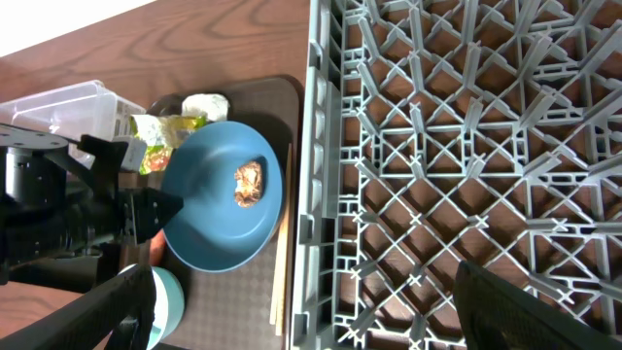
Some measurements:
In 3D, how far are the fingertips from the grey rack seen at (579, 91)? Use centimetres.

37.2

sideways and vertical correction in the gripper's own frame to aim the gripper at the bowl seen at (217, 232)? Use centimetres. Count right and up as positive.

(-13.5, -19.9)

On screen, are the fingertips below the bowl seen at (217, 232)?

yes

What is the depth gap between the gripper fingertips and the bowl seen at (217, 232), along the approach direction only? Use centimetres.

31.1

